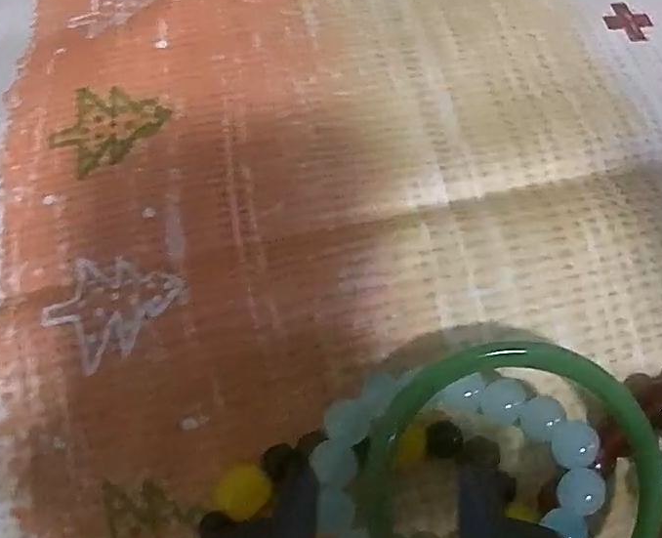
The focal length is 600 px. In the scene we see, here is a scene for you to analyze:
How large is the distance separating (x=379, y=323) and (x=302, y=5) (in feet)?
0.414

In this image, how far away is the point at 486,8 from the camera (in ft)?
0.663

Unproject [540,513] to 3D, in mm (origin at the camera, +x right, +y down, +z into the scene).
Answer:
(52, 61, 136)

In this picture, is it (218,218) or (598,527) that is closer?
(598,527)

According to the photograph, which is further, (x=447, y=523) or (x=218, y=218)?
(x=218, y=218)

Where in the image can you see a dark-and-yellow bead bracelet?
(243,489)

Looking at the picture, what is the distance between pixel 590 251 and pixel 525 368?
0.043 meters

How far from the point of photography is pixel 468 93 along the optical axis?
18.7 cm

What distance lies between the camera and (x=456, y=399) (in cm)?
14.8

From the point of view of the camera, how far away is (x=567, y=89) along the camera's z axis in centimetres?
18.6

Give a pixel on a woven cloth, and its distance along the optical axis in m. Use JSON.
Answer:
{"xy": [474, 101], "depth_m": 0.186}

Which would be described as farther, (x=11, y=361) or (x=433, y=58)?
(x=433, y=58)

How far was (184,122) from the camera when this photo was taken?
19.1 centimetres

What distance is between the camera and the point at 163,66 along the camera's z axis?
202 millimetres

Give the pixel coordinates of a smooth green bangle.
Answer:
(640, 460)

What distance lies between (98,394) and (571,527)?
0.128 m

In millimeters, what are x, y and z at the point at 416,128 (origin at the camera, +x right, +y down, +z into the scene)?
(26, -44, 183)

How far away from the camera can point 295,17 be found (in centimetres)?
20.7

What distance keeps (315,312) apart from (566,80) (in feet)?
0.383

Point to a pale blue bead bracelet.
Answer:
(558, 436)

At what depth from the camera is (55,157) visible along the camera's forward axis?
190mm
